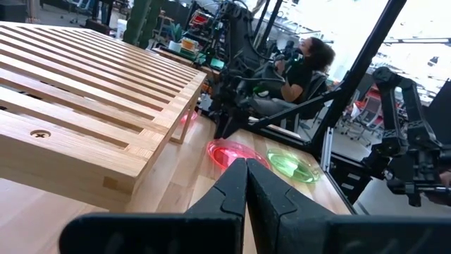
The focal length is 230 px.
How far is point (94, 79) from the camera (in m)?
0.236
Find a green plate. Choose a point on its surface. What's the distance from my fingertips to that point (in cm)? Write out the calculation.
Where the fingertips would meet: at (248, 168), depth ≈ 11.0 cm
Green plate: at (293, 166), depth ≈ 66.1 cm
Forward = object depth - fingertip depth = 66.1 - 11.0 = 55.1 cm
Right of the fingertips ≈ 18.3 cm
Down from the fingertips ≈ 9.1 cm
Distance = sqrt(forward^2 + right^2 + down^2) = sqrt(55.1^2 + 18.3^2 + 9.1^2) = 58.8 cm
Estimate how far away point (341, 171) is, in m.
0.847
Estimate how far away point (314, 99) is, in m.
0.763
